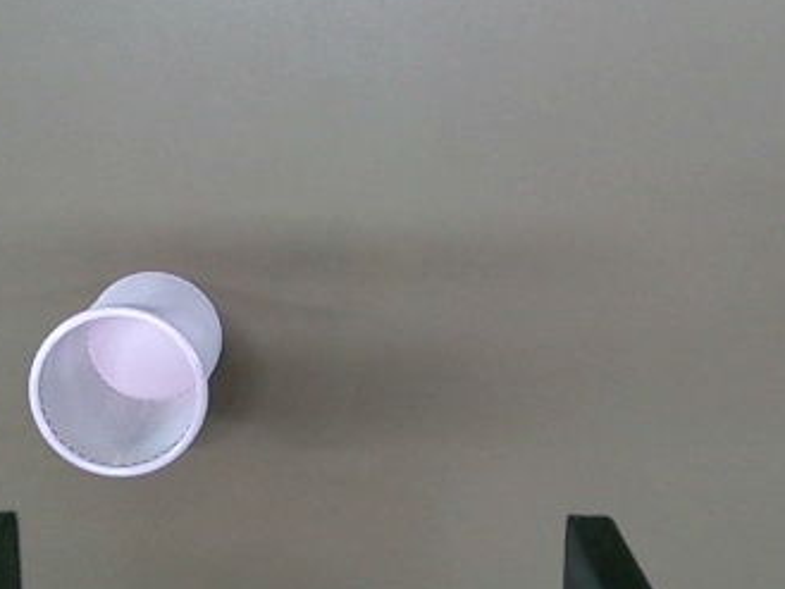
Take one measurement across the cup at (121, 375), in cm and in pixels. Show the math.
Actual size ~ 11.9 cm
Edge pixels: (98, 473), (147, 272)
Size in the image = sqrt((147 - 98)**2 + (473 - 272)**2) = 207 px
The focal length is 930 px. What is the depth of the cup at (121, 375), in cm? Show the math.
Depth = focal length * actual size / size in the image = 930 * 11.9 / 207 = 53.5 cm
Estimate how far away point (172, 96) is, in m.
0.549
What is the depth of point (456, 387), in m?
0.578
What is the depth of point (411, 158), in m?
0.556
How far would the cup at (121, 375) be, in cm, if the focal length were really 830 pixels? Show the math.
Depth = focal length * actual size / size in the image = 830 * 11.9 / 207 = 47.7 cm
